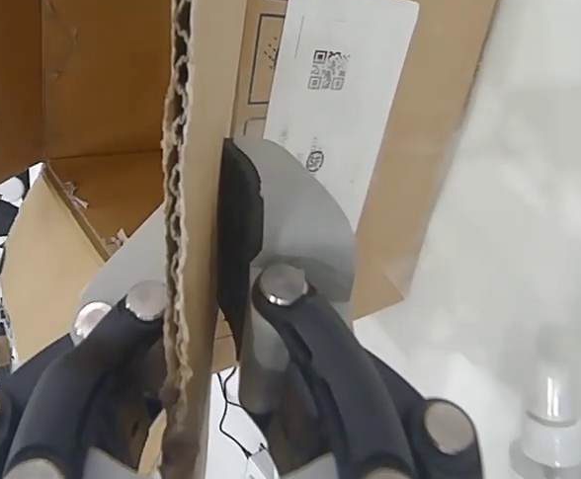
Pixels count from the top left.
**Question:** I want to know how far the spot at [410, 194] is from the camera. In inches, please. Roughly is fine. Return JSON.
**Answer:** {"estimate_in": 11}

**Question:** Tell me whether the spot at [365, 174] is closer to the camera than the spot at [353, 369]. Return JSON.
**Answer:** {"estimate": false}

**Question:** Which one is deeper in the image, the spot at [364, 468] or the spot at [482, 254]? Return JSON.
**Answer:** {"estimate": "spot at [482, 254]"}

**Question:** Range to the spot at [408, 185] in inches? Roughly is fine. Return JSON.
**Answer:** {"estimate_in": 10}

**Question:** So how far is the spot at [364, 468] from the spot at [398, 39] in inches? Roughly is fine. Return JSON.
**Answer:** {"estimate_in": 7}

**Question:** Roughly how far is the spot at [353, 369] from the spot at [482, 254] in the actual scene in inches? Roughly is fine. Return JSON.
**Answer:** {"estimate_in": 9}

